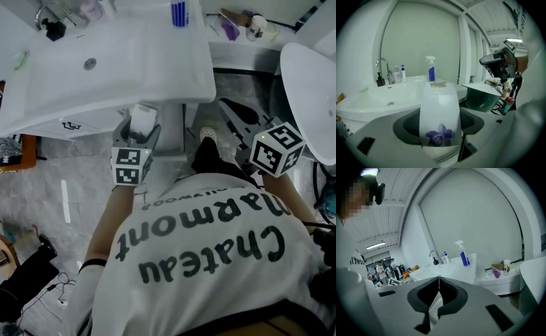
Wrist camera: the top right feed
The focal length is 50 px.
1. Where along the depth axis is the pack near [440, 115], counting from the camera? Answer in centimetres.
The camera is 7.1 centimetres from the pack near [440, 115].
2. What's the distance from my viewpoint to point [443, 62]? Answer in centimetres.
About 91.4 centimetres.
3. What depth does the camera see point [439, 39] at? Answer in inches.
29.4 inches, roughly.
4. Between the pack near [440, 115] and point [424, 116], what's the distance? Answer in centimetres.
2.6 centimetres
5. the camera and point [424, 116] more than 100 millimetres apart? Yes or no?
no
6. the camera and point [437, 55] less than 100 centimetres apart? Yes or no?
yes
